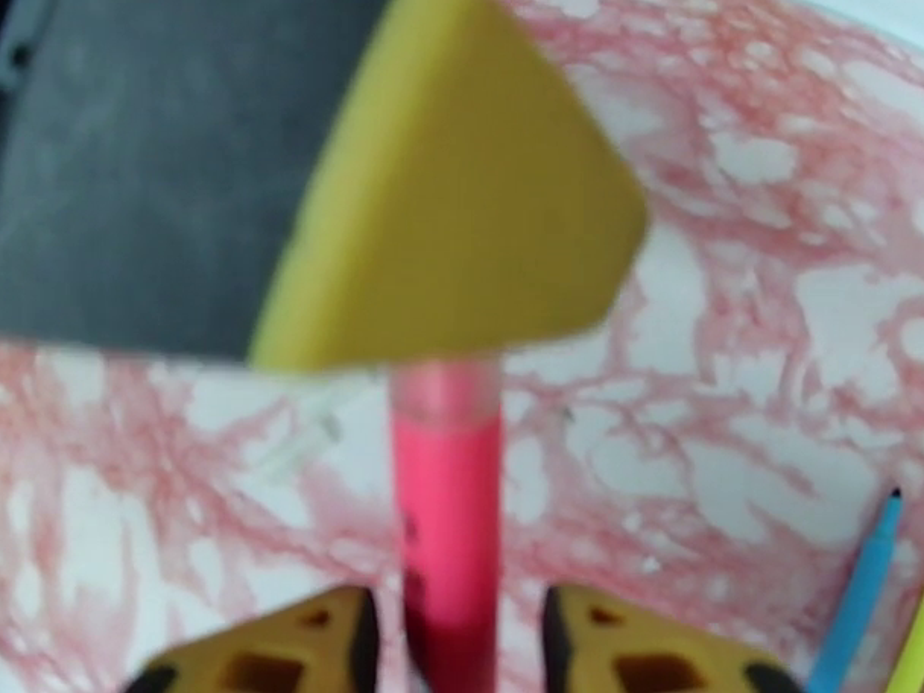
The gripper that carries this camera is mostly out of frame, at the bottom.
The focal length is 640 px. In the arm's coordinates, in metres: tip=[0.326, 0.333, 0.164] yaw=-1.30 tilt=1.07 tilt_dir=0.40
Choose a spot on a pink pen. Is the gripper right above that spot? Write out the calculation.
Pink pen: pixel (446, 403)
Where the gripper would land: (479, 623)
Gap right in the picture ≈ 0.003 m
Gap up in the picture ≈ 0.023 m
Picture right, in the arm's axes = (cos(yaw), sin(yaw)) = (cos(-1.30), sin(-1.30)) = (0.267, -0.964)
Picture up, in the arm's axes = (-sin(yaw), cos(yaw)) = (0.964, 0.267)
Move = gap right × picture right + gap up × picture up = 0.003 × (0.267, -0.964) + 0.023 × (0.964, 0.267) = (0.023, 0.003) m
Goal = tip + move = (0.326, 0.333) + (0.023, 0.003) = (0.349, 0.336) m
Distance to move = √(0.023² + 0.003²) = 0.023 m
Lined up (within 0.02 m)? 0.023 ≥ 0.02, so no
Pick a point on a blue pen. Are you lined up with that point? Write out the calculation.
Blue pen: pixel (847, 631)
Where the gripper would land: (479, 623)
Gap right in the picture ≈ 0.114 m
Gap up in the picture ≈ -0.012 m
Picture right, in the arm's axes = (cos(yaw), sin(yaw)) = (cos(-1.30), sin(-1.30)) = (0.267, -0.964)
Picture up, in the arm's axes = (-sin(yaw), cos(yaw)) = (0.964, 0.267)
Move = gap right × picture right + gap up × picture up = 0.114 × (0.267, -0.964) + (-0.012) × (0.964, 0.267) = (0.019, -0.113) m
Goal = tip + move = (0.326, 0.333) + (0.019, -0.113) = (0.345, 0.220) m
Distance to move = √(0.019² + (-0.113)²) = 0.115 m
Lined up (within 0.02 m)? 0.115 ≥ 0.02, so no
